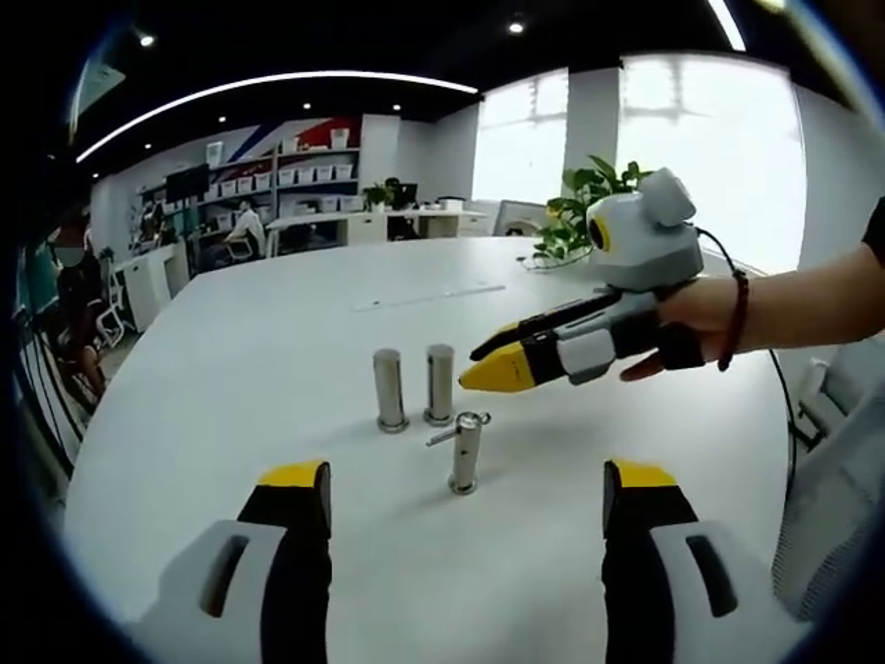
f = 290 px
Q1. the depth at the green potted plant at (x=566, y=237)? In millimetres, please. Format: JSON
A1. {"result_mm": 731}

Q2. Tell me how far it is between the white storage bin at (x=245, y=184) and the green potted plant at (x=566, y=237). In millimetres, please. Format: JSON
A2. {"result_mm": 5134}

